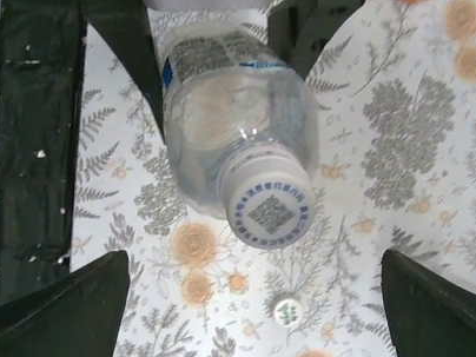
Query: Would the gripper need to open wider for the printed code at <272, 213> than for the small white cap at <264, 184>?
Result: no
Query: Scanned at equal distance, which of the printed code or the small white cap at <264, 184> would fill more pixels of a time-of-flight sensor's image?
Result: the small white cap
